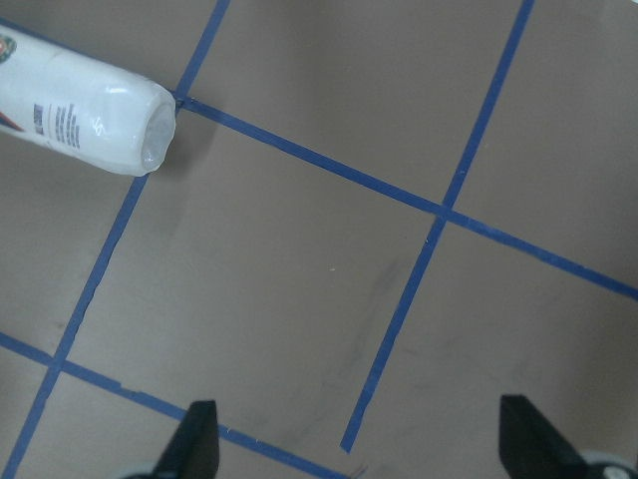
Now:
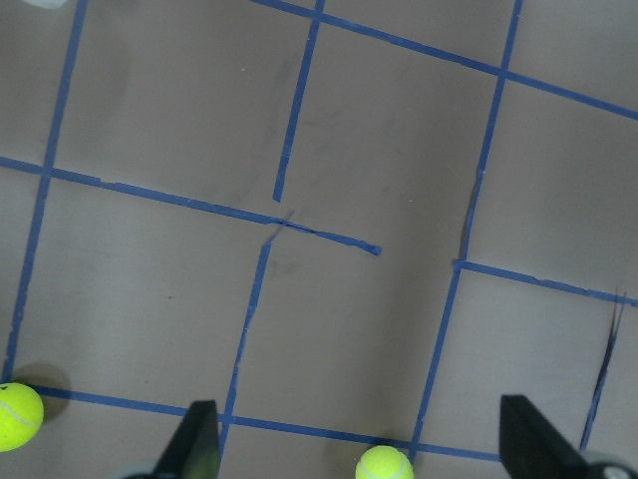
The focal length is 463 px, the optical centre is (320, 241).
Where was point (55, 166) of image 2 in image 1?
[69, 358]
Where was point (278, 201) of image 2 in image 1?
[347, 450]
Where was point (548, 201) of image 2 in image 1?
out of view
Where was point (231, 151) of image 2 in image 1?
[297, 374]
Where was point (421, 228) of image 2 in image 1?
out of view
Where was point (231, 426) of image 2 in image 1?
out of view
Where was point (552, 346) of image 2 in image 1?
out of view
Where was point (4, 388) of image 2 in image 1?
out of view
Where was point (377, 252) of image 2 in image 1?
out of view
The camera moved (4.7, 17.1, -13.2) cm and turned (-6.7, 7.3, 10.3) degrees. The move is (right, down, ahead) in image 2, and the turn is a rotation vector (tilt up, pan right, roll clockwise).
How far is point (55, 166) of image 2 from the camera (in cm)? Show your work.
Same point in image 1: (69, 358)
Lens distortion: small
Corrected for the turn = (69, 358) rotated by (6.7, -7.3, -10.3) degrees = (18, 359)
Shift in y = 359 − 166 = 193 px
Pixels from centre = 359 − 241 = 118 px
Depth = (focal length × move down − pixels from centre × move ahead) ÷ shift = (463 × 17.1 − 118 × (-13.2)) ÷ 193 = (7917.3 − (-1557.6)) ÷ 193 = 9474.9 ÷ 193 = 49.1 cm
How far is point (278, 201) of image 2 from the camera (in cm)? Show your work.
Same point in image 1: (347, 450)
Lens distortion: small
Corrected for the turn = (347, 450) rotated by (6.7, -7.3, -10.3) degrees = (319, 385)
Shift in y = 385 − 201 = 184 px
Pixels from centre = 385 − 241 = 144 px
Depth = (focal length × move down − pixels from centre × move ahead) ÷ shift = (463 × 17.1 − 144 × (-13.2)) ÷ 184 = (7917.3 − (-1900.8)) ÷ 184 = 9818.1 ÷ 184 = 53.4 cm
